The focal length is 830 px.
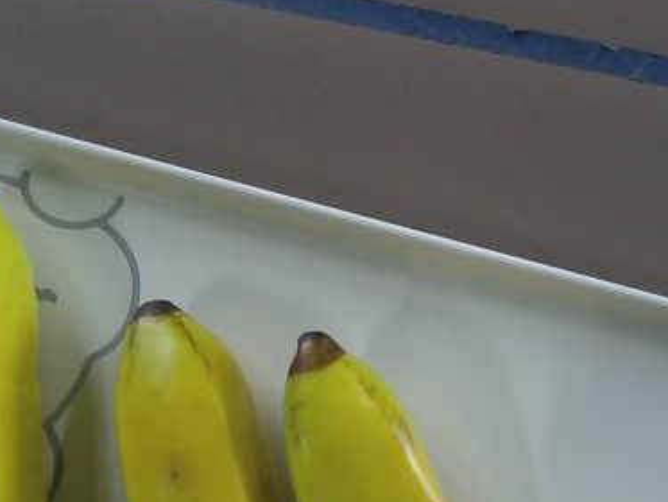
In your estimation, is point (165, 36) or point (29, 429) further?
point (165, 36)

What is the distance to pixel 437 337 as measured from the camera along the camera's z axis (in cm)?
24.2

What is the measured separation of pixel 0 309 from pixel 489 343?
0.131 meters

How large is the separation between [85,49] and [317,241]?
0.310 feet

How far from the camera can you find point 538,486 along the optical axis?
0.235 metres

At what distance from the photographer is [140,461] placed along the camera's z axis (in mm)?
210

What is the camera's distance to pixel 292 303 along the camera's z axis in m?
0.246

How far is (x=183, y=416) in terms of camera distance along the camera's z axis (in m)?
0.210

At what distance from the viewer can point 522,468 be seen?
236mm

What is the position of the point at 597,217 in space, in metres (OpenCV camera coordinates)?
(0.079, -0.010, 0.244)

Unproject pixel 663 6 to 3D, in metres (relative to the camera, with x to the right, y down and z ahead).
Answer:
(0.104, -0.077, 0.251)

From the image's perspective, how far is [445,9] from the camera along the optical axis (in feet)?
0.838

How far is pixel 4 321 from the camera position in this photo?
0.737 ft

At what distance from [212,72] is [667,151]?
0.142 m

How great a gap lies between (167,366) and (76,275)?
5.6 centimetres

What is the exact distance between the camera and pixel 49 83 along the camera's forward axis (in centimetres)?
26.1

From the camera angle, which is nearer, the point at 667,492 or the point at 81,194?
the point at 667,492

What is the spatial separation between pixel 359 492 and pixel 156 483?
0.048 metres

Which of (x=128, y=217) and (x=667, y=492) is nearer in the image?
(x=667, y=492)

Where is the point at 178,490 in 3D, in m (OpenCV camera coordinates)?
(-0.037, 0.056, 0.207)

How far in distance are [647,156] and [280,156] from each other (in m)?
0.112
